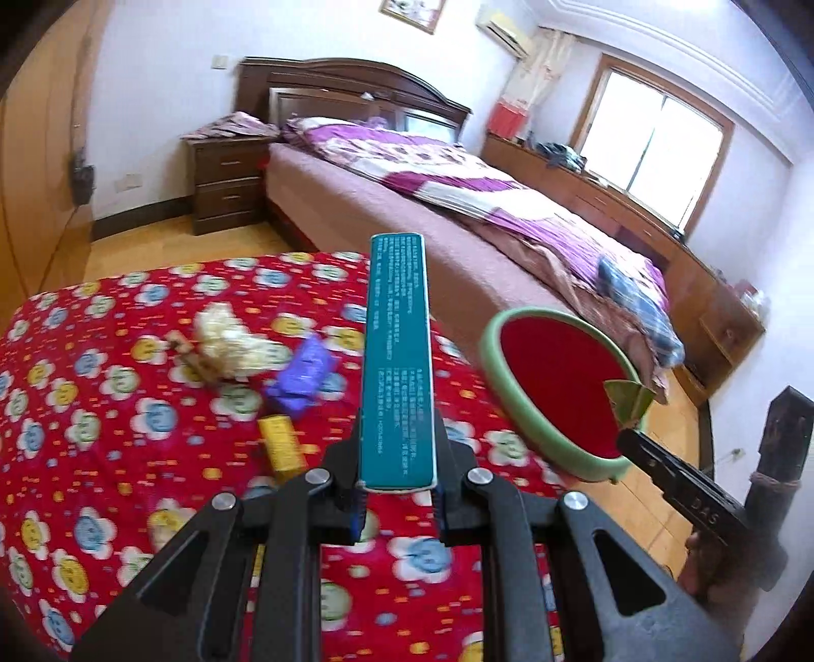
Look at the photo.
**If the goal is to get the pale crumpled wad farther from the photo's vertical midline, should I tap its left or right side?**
Right

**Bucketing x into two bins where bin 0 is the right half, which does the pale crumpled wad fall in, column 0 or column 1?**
Column 1

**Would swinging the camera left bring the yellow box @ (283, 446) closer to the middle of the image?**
Yes

